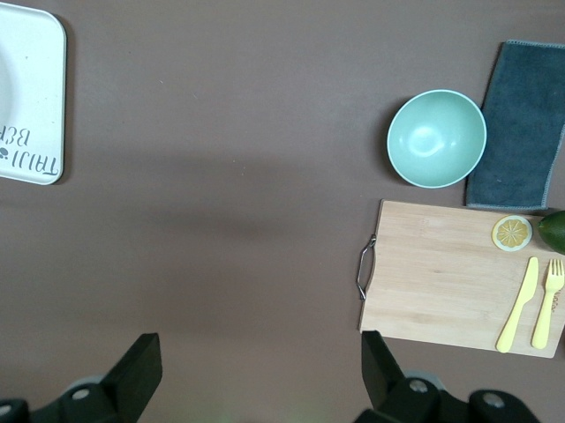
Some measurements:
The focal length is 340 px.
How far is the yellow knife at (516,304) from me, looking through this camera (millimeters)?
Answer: The depth is 553 millimeters.
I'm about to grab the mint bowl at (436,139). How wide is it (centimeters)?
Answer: Something like 13.2 centimeters.
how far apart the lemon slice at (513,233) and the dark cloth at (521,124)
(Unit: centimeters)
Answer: Just about 16.4 centimeters.
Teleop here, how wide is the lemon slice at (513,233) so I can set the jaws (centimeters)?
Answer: Close to 5.9 centimeters.
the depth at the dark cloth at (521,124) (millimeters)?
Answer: About 499 millimeters from the camera.
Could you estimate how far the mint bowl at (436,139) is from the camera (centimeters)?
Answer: 50.6 centimeters from the camera.
